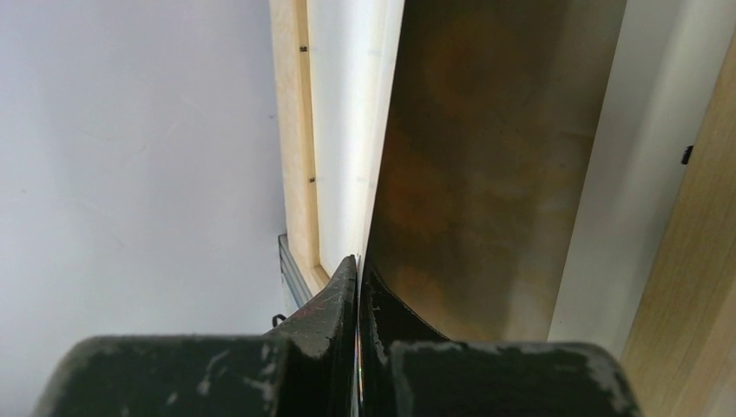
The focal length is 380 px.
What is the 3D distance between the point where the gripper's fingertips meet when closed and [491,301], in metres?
0.067

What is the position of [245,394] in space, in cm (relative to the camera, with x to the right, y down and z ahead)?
(-1.0, 1.5, 3.0)

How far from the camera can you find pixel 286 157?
51.6cm

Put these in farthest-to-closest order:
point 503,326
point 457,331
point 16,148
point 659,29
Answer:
1. point 16,148
2. point 457,331
3. point 503,326
4. point 659,29

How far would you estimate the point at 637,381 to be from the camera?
0.103 metres

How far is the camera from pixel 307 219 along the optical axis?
41.6cm

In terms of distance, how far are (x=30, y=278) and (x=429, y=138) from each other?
629 mm

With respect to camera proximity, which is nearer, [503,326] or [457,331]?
[503,326]

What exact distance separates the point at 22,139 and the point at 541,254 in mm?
603

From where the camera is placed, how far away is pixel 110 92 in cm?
48.1

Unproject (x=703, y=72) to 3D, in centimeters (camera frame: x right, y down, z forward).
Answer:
(7.8, -3.2, 8.7)

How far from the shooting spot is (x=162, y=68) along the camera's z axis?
1.620ft

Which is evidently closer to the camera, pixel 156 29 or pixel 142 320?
pixel 156 29

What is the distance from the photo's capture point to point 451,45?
0.167 meters

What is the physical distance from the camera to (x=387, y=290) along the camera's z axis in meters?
0.106

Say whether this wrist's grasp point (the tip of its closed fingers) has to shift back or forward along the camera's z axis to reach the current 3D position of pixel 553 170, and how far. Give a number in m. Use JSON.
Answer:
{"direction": "back", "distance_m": 0.020}

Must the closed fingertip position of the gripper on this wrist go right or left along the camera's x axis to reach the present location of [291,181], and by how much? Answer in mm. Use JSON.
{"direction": "left", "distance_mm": 102}

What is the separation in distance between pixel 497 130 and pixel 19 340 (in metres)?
0.740

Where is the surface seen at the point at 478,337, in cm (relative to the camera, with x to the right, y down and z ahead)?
(5.4, 6.2, 18.4)

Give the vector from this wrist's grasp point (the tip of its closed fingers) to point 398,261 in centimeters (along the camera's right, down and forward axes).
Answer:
(2.5, 1.4, 10.5)

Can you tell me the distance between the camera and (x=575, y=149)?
120 mm

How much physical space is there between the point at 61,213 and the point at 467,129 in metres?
0.586

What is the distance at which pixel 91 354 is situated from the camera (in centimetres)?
3.2

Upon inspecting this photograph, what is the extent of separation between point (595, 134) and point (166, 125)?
55.0 centimetres

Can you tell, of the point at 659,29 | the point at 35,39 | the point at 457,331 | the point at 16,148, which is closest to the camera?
the point at 659,29

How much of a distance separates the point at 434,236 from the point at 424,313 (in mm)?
54

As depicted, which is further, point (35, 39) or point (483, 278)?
point (35, 39)
